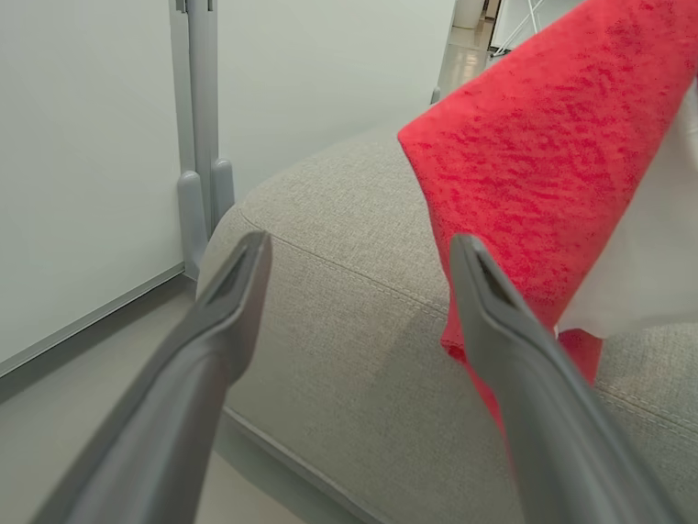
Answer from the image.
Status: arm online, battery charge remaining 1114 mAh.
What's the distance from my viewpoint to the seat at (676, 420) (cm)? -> The seat at (676, 420) sits about 28.3 cm away.
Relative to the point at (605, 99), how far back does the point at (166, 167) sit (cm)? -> The point at (166, 167) sits 48.6 cm further back.
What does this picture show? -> A gripper's two grey fingers reach over a padded fabric seat, with a red cloth on the right and white panels behind.
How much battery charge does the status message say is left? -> The status message says 1114 mAh is left.
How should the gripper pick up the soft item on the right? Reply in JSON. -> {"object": "red cloth", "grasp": "pinch a loose fold or edge between the fingers", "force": "gentle", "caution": "avoid catching the upholstery underneath"}
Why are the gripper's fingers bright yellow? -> They aren't yellow; they're grey.
